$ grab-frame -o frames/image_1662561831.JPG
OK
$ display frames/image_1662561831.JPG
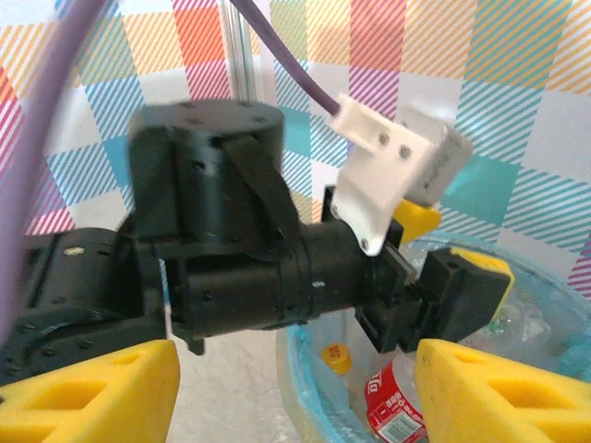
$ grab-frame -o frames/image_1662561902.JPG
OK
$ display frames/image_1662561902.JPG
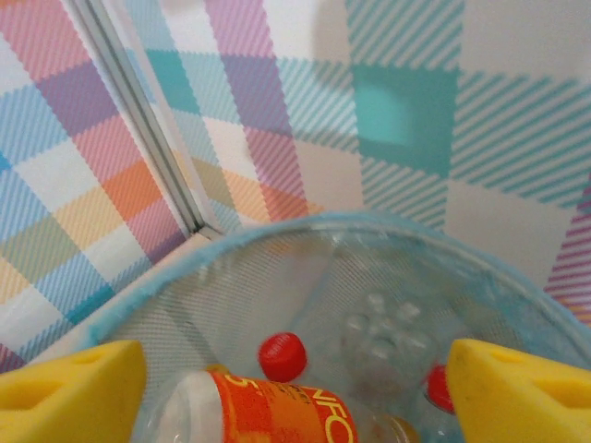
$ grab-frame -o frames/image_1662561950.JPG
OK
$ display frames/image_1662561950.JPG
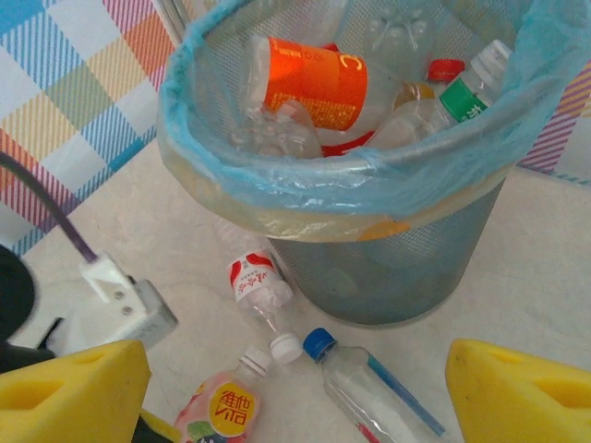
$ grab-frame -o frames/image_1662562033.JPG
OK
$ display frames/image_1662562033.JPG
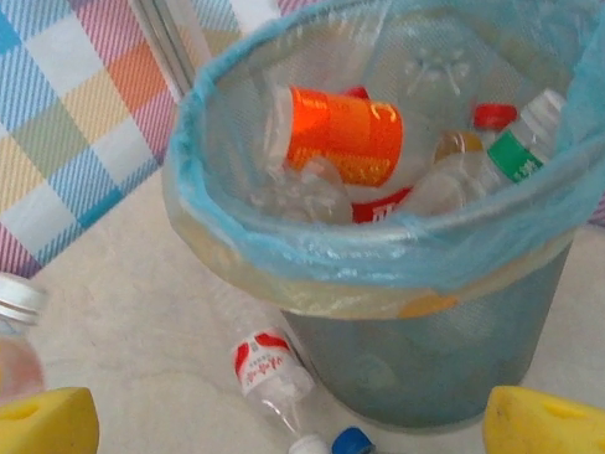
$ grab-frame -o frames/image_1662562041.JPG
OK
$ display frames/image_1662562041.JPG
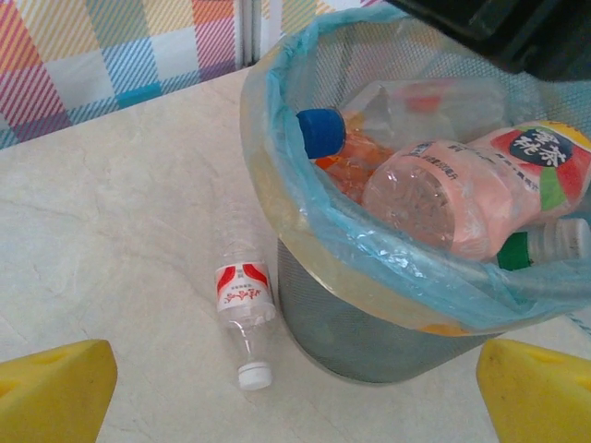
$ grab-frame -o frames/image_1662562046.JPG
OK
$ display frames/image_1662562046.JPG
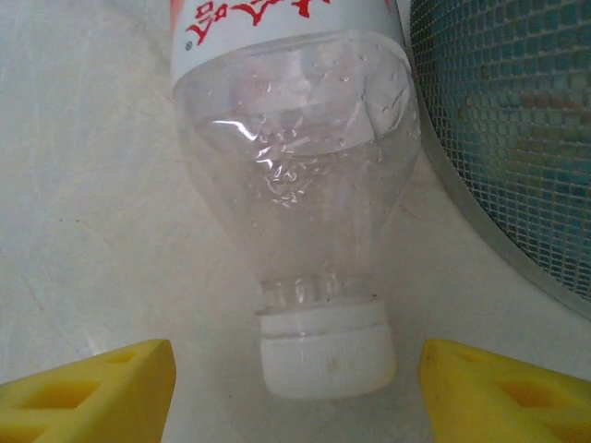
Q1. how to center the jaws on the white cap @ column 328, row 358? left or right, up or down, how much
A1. Just 0.6 centimetres right and 1.4 centimetres up.

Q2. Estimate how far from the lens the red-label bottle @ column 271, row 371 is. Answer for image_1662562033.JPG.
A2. Somewhere near 42.4 centimetres.

